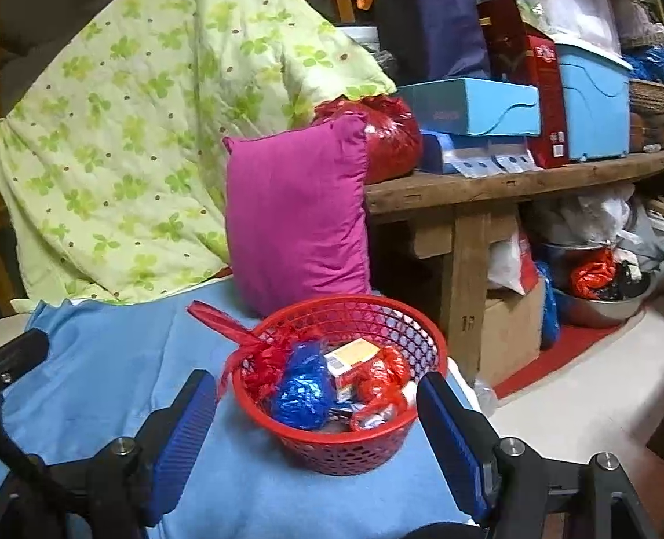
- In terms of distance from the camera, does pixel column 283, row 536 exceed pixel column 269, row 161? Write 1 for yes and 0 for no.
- 0
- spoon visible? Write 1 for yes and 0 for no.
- 0
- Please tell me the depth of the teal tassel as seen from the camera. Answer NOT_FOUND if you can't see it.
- NOT_FOUND
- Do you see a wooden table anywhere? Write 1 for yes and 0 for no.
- 1
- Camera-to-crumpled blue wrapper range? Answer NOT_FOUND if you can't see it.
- About 14.2 inches
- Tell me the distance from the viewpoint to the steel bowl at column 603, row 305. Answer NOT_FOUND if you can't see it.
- About 39.5 inches
